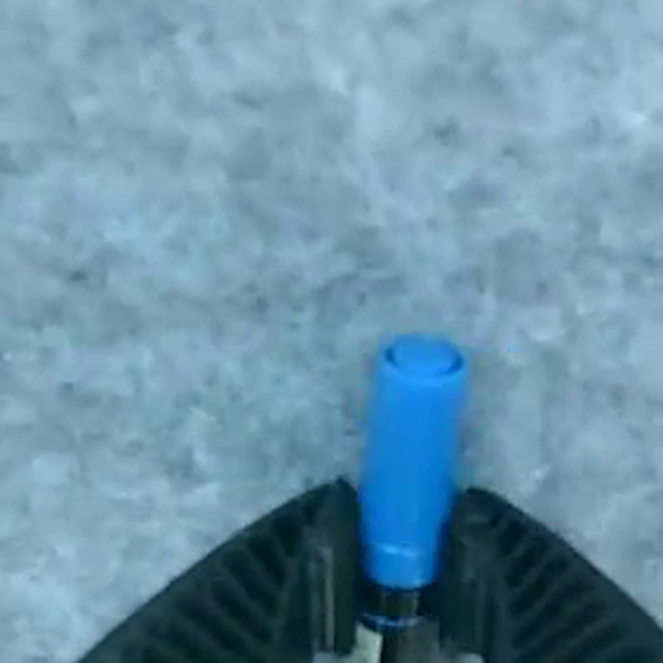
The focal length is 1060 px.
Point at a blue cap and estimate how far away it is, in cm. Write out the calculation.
Pixel: (419, 372)
Edge pixels: (395, 587), (425, 337)
Size in pixels = √((425 − 395)² + (587 − 337)²) = 252 px
Physical size ≈ 2.7 cm
Depth = focal length × physical size / size in pixels = 1060 × 2.7 / 252 = 11.4 cm
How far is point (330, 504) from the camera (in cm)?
11.0
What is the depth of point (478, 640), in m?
0.107
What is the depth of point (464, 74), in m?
0.096
